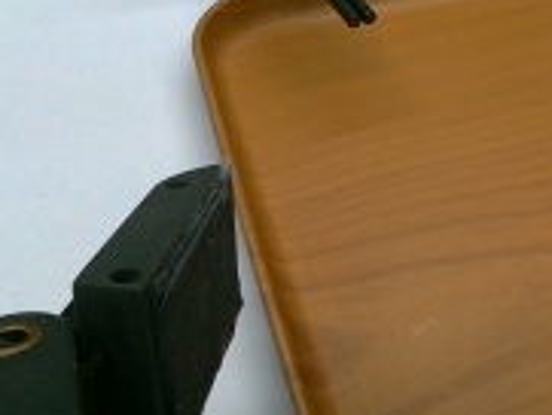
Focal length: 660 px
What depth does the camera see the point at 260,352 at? Estimated at 16.4 cm.
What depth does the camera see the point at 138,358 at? Estimated at 7.7 cm.
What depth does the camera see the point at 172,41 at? Estimated at 24.5 cm.
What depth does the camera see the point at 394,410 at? Estimated at 14.5 cm.
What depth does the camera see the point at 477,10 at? Estimated at 24.2 cm.
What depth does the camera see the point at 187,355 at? Estimated at 8.3 cm.
